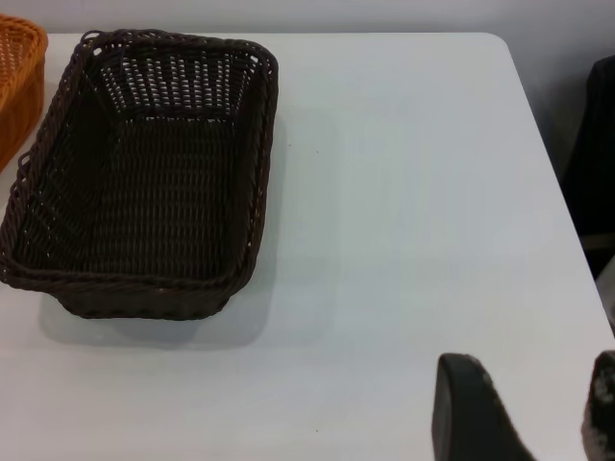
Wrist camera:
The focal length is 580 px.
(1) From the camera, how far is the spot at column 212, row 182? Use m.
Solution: ~0.61 m.
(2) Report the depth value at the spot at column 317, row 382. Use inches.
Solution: ~19 in.
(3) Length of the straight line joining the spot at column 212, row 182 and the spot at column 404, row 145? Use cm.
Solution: ~21 cm.
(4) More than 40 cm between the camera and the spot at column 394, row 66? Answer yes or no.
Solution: Yes.
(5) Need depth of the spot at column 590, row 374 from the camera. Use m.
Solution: ~0.11 m.
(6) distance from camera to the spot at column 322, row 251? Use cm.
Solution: ~56 cm.
